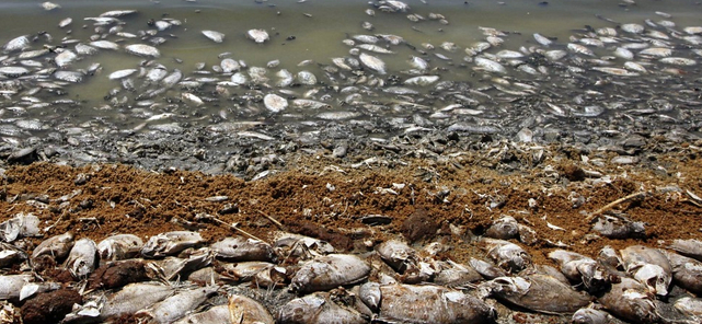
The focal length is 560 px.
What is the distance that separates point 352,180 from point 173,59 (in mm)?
4329

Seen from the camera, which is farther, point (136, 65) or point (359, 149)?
point (136, 65)

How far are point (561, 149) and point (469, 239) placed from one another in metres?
2.23

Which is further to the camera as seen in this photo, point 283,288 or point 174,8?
point 174,8

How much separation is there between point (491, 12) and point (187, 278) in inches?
340

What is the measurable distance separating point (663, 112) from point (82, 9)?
919 cm

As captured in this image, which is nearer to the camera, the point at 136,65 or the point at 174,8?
the point at 136,65

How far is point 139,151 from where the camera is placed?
576cm

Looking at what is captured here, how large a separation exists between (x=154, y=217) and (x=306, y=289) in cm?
152

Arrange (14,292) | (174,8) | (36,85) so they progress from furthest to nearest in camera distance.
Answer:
(174,8)
(36,85)
(14,292)

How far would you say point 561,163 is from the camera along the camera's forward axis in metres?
5.74

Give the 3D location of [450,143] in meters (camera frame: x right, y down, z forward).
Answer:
(1.11, -0.20, 6.25)

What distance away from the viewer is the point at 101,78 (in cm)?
749

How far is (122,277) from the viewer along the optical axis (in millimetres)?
3695

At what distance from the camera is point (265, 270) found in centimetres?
385

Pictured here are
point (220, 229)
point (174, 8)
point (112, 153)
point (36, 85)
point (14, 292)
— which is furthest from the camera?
point (174, 8)

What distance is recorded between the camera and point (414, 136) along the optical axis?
254 inches

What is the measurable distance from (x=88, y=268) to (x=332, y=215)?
1864 millimetres

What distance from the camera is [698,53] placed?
9784 mm

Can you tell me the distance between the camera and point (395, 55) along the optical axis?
28.7 ft

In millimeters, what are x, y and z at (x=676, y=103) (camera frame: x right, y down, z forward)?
(4480, -805, 7862)

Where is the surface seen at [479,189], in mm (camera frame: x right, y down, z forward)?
(1168, 257, 5124)

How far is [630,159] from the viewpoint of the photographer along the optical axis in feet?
20.0
